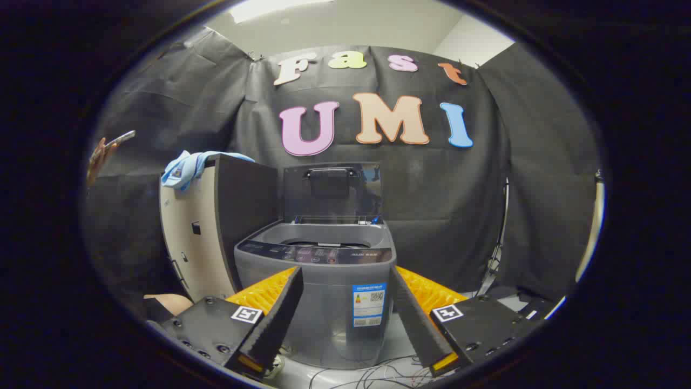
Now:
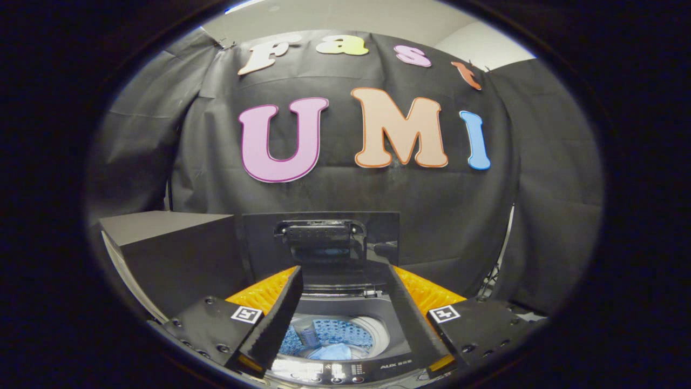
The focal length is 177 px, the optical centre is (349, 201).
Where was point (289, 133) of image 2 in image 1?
[314, 125]
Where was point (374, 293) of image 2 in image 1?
[366, 223]
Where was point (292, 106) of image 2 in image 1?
[315, 107]
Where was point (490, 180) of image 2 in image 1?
[474, 155]
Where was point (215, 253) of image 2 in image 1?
[263, 184]
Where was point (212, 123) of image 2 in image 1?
[258, 119]
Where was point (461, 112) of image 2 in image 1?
[442, 104]
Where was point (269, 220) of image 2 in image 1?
[299, 170]
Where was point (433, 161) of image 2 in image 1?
[416, 139]
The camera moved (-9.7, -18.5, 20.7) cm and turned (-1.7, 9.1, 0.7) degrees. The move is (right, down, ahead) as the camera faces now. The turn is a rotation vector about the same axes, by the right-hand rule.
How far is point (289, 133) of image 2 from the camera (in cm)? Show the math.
Match in image 1: (314, 125)
Lens distortion: too large to triangulate
Depth by eye ≈ 46.6 cm
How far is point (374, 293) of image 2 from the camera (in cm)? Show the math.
Match in image 1: (366, 223)
Lens distortion: too large to triangulate
Depth by eye ≈ 35.6 cm
